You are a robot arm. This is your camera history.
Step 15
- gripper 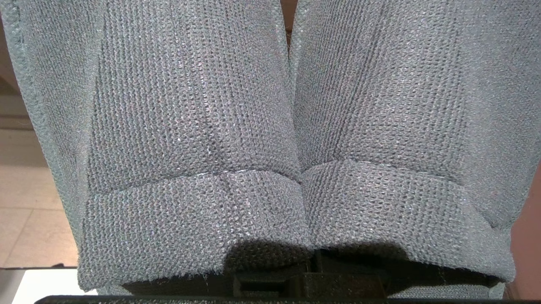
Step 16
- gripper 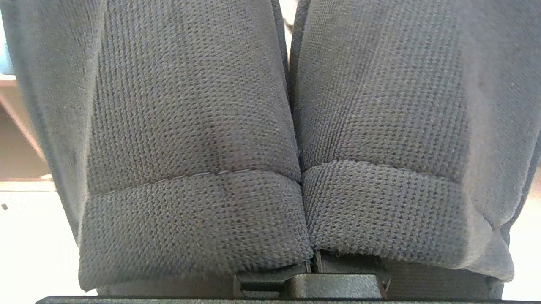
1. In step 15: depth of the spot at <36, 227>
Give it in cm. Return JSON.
{"answer_cm": 69.8}
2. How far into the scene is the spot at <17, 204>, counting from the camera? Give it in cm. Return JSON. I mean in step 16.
{"answer_cm": 89.7}
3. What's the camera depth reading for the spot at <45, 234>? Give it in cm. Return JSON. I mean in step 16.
{"answer_cm": 81.8}
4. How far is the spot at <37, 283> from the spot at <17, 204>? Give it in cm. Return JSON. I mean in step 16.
{"answer_cm": 33.8}
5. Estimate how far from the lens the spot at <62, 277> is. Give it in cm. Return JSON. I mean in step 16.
{"answer_cm": 72.7}
